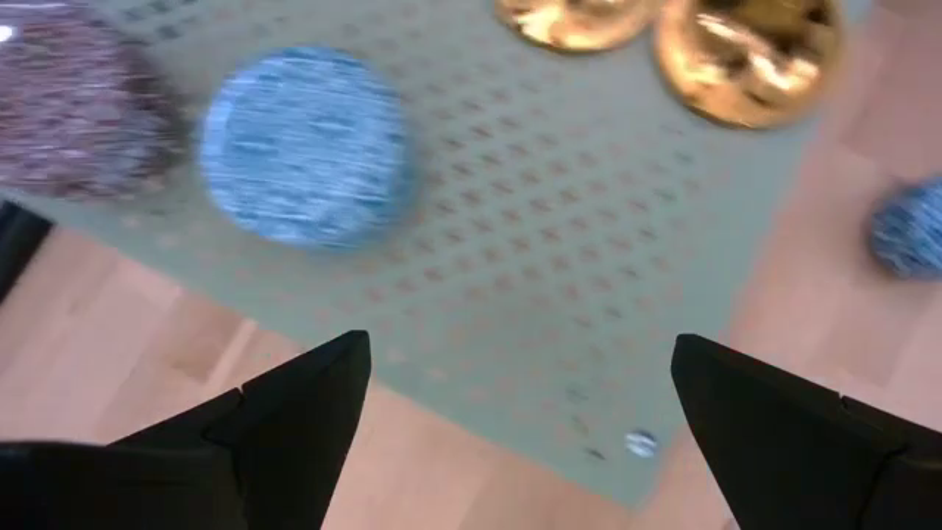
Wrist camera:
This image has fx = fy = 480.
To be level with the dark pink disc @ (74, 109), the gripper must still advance 0.05 m.
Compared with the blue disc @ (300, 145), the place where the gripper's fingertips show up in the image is lower.
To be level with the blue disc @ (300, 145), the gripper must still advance 0.05 m.
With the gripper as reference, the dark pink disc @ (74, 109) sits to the left.
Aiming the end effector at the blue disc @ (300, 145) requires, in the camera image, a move up.
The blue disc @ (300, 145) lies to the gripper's left.
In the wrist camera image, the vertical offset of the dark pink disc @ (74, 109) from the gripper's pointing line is 0.05 m up.
